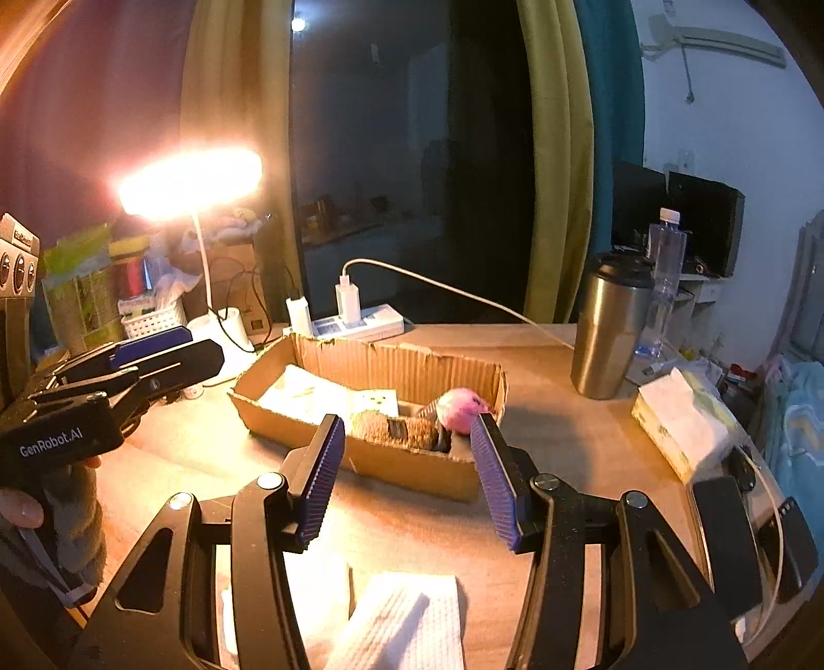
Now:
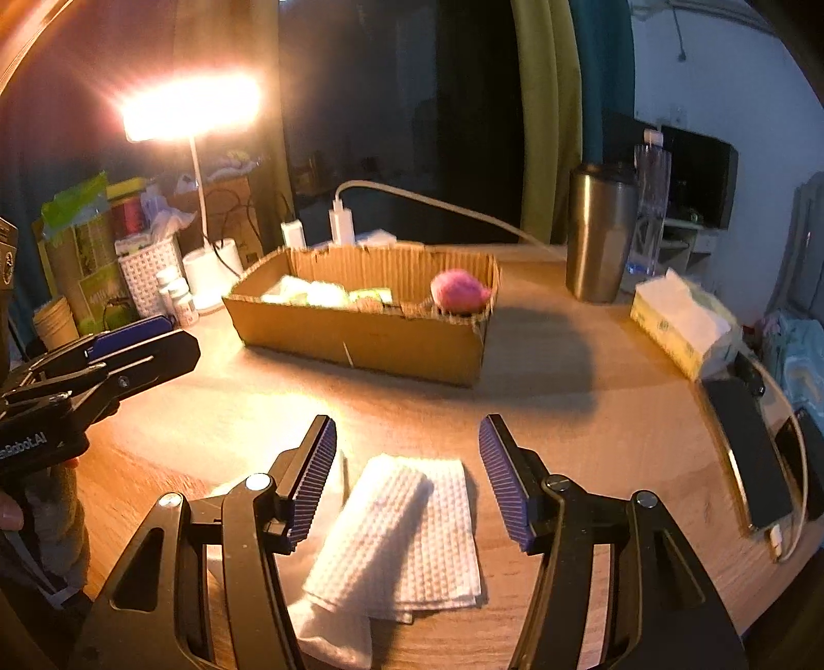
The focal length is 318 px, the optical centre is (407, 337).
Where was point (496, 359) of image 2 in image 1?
hidden
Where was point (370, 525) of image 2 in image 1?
[373, 635]
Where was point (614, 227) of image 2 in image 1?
[624, 331]
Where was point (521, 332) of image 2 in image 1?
[523, 438]
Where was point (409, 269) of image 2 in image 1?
[415, 373]
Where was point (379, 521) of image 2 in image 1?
[381, 632]
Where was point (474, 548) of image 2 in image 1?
[461, 650]
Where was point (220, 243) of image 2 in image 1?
[224, 312]
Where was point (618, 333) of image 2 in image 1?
[617, 434]
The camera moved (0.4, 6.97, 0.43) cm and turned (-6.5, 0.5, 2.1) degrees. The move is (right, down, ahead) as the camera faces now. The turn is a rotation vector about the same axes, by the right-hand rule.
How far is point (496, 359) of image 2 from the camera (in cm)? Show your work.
Match in image 1: hidden, so can't triangulate
Depth ≈ 27.5 cm
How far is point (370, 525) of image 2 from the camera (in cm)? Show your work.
Match in image 1: (373, 635)
Lens distortion: too large to triangulate
Depth ≈ 14.4 cm
